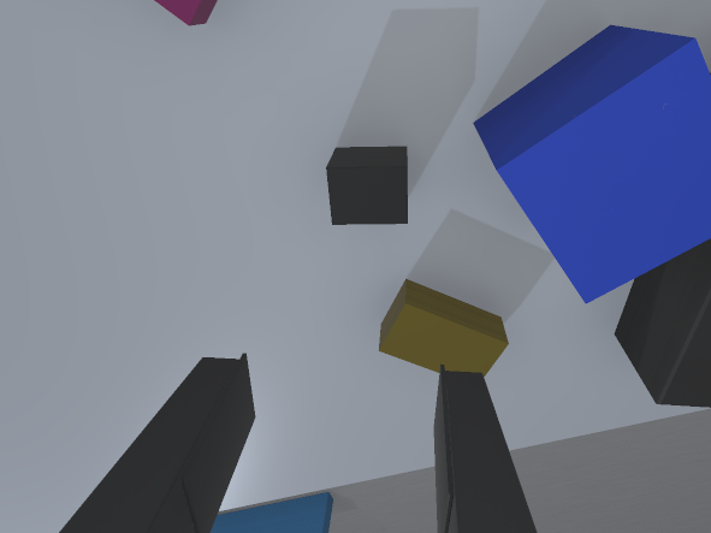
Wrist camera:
Question: What's the range from the camera to the block located at (621, 157)?
[a] 19.9 centimetres
[b] 13.0 centimetres
[c] 8.5 centimetres
[d] 30.6 centimetres
Answer: b

Question: Could you tell me how far apart point (379, 25) and the block located at (621, 157) really are?
[a] 9.9 centimetres
[b] 6.2 centimetres
Answer: a

Question: What is the depth value of point (418, 480)?
[a] 1244.9 centimetres
[b] 579.0 centimetres
[c] 125.2 centimetres
[d] 269.2 centimetres
Answer: c

